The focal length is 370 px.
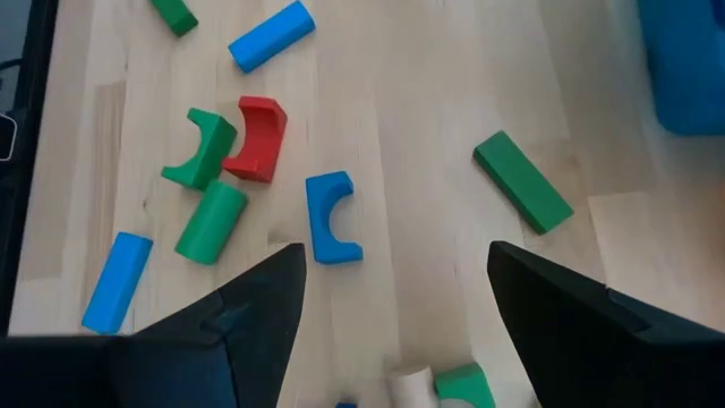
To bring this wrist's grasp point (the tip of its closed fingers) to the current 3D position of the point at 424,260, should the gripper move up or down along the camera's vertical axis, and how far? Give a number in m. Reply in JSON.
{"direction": "down", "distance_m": 0.023}

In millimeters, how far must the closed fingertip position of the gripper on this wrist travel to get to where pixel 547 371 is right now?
46

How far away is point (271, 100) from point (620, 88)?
26.0 centimetres

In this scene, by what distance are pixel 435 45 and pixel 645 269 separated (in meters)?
0.221

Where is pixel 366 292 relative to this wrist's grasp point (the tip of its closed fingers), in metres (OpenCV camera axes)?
(-0.007, 0.046, 0.154)

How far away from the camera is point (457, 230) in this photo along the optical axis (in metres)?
0.263

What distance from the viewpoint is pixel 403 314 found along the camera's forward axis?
10.05 inches

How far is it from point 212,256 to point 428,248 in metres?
0.160

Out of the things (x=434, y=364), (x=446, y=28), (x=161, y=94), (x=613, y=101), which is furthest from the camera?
(x=161, y=94)

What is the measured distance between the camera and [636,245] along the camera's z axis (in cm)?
24.1

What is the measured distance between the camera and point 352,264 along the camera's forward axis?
0.885ft

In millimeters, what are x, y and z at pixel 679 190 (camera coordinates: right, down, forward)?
(213, -7, 244)

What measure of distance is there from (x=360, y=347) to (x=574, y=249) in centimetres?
16.0

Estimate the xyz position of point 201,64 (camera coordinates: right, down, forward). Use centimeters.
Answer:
(-14.8, -12.7, 33.8)

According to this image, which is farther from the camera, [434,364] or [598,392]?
[434,364]

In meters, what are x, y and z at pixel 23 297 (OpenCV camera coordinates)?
(-0.288, 0.081, 0.311)

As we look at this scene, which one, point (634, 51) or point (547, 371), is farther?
point (634, 51)

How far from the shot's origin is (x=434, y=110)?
0.288m

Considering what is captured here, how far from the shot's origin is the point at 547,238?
251mm

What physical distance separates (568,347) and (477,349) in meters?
0.184

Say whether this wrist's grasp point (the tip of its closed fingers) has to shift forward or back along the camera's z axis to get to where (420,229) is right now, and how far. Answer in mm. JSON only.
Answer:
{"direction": "forward", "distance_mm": 158}

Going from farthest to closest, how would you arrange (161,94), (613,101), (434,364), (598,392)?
(161,94) > (613,101) > (434,364) > (598,392)

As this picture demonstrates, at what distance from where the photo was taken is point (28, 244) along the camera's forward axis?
32.3 centimetres

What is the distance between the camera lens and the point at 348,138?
29.4 cm

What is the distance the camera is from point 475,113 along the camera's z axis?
0.281 meters

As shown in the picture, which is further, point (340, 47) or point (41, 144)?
point (41, 144)

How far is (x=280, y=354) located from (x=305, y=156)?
0.226m
